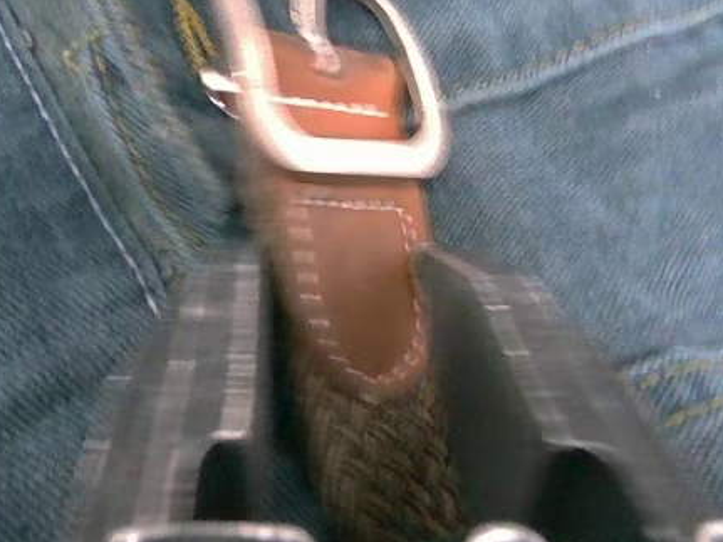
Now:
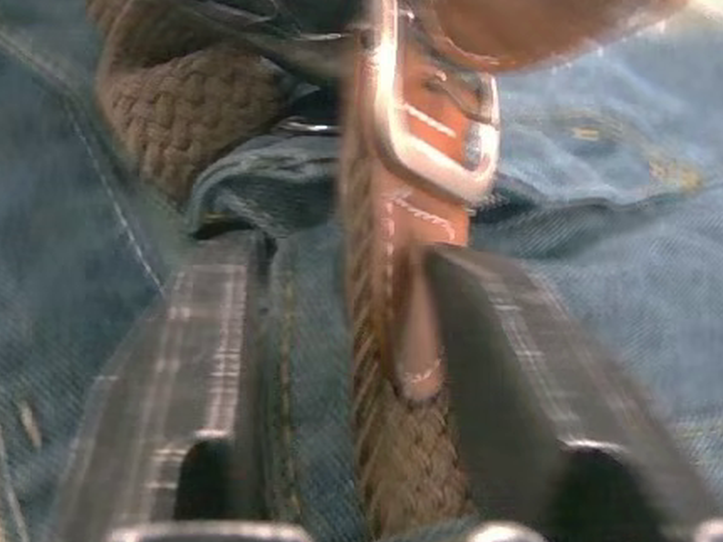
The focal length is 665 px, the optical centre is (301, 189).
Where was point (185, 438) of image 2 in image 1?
on the gripper
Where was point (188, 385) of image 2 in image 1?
on the gripper
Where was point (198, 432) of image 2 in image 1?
on the gripper
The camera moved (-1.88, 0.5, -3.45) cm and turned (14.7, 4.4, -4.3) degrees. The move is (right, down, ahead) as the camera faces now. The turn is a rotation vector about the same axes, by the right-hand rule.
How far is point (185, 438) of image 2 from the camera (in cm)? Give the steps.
Match in image 1: it moves with the camera, so can't triangulate
Depth by eye ≈ 5.8 cm
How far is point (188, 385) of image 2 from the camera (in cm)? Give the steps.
Match in image 1: it moves with the camera, so can't triangulate
Depth by eye ≈ 6.3 cm
